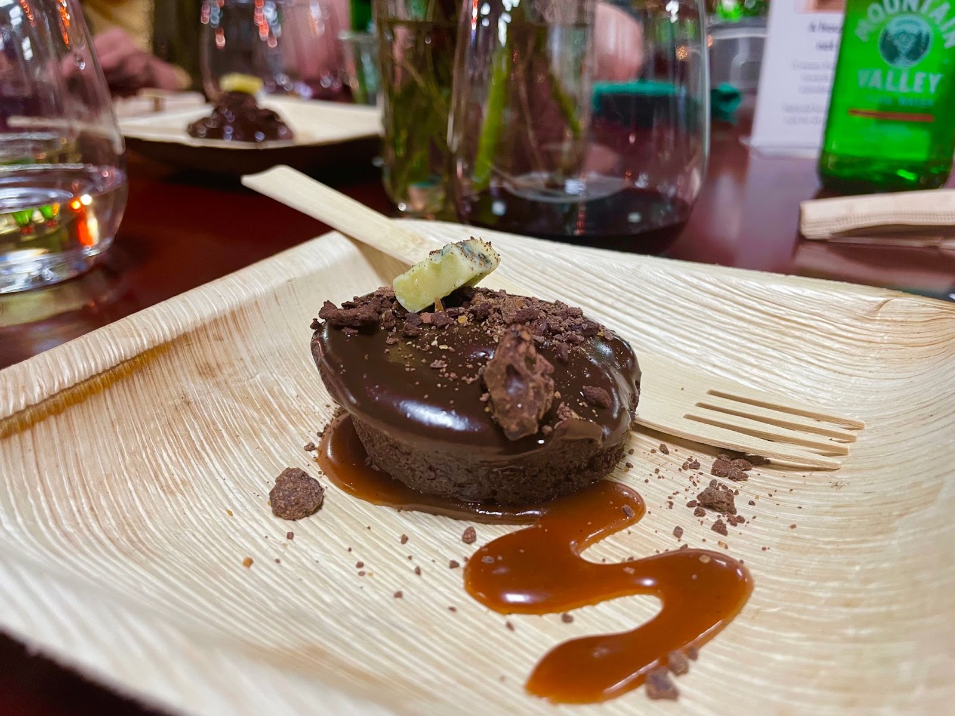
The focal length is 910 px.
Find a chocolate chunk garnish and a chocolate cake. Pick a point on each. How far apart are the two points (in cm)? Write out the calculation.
Chocolate chunk garnish: pixel (518, 384), depth ~ 17.4 cm
Chocolate cake: pixel (480, 392), depth ~ 18.2 cm
Difference across the image ~ 0.8 cm
Depth difference = 18.2 - 17.4 = 0.8 cm
Distance = sqrt(difference across the image**2 + depth difference**2) = sqrt(0.8**2 + 0.8**2) = 1.1 cm
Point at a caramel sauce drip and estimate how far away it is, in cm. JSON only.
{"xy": [571, 577], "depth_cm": 17.3}
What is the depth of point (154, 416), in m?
0.202
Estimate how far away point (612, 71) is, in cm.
26.2
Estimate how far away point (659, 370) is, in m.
0.228
